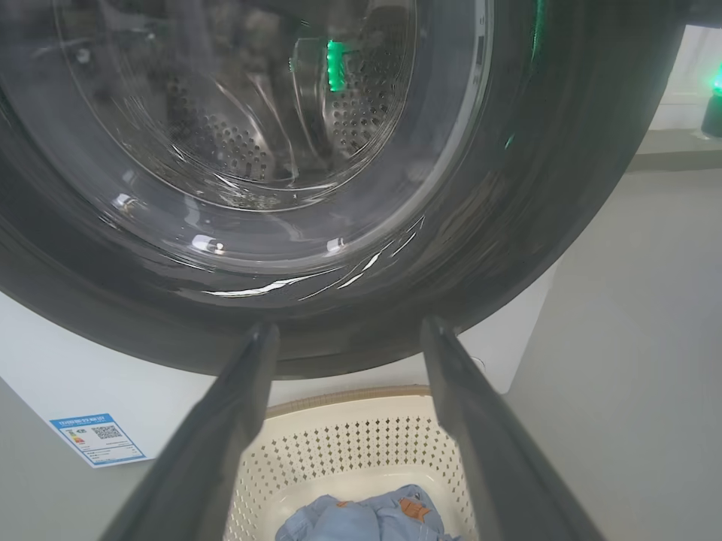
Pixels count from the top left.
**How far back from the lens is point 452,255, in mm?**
292mm.

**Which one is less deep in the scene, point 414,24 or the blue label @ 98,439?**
Point 414,24.

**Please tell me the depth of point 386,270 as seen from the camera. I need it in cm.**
30.5cm.

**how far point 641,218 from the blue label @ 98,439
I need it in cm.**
117.3cm.

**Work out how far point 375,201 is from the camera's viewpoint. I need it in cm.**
31.3cm.

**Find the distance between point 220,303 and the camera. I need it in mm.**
302mm.

